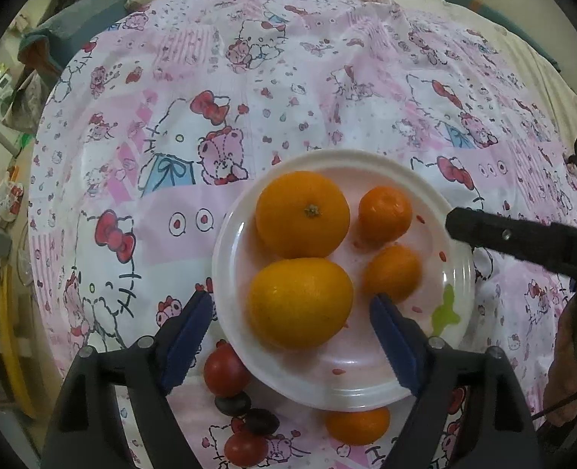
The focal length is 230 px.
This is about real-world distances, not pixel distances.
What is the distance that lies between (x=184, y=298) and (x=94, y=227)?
4.02 inches

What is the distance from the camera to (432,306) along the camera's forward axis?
0.154 meters

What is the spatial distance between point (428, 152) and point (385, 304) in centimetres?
18.5

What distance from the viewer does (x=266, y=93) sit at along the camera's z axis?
0.208 meters

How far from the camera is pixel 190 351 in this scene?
7.9 centimetres

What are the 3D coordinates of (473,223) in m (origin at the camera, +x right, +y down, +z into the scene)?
(0.099, -0.006, 0.096)

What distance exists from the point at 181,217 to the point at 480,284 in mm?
265

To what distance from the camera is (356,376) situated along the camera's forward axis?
5.28 inches

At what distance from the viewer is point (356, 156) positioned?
18.6 cm

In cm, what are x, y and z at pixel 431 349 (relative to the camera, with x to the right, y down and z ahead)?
(5.0, 4.1, 6.4)

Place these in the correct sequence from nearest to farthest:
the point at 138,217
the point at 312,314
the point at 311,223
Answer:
the point at 312,314
the point at 311,223
the point at 138,217

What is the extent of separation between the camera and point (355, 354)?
0.147 meters

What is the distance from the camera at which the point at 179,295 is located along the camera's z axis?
152 mm

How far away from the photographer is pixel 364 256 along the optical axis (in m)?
0.177

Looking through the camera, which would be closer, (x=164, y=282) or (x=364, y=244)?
(x=164, y=282)

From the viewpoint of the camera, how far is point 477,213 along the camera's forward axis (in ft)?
0.313

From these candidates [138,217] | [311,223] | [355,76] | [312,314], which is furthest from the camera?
[355,76]

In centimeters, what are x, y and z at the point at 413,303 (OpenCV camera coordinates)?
(9.8, 5.5, 16.1)

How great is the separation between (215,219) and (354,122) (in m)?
0.166

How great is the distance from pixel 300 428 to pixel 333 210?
160 mm

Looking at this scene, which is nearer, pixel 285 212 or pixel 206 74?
pixel 285 212

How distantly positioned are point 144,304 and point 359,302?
16.1 cm
